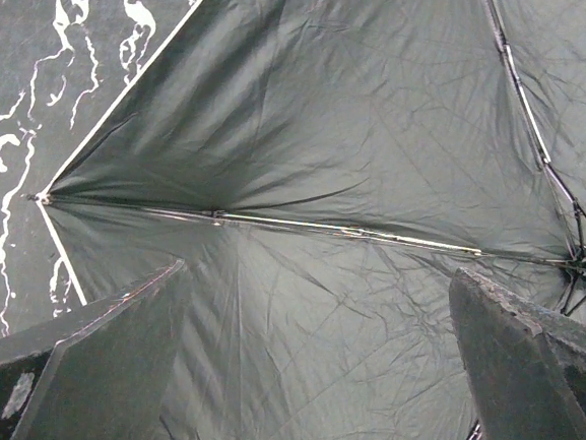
(1) i need the depth for the surface at x=213, y=361
Measure in cm.
Solution: 36.6 cm.
(2) From the viewpoint of this shot, is the surface at x=226, y=299 under 22 cm away? Yes or no?
Solution: No.
(3) Tell me how far into the scene the surface at x=499, y=335 sits, measured from the camera. Measure in cm.
Solution: 10.3 cm.
(4) Estimate how far from the lens the surface at x=508, y=424 is. Measure in cm.
Solution: 9.8 cm.
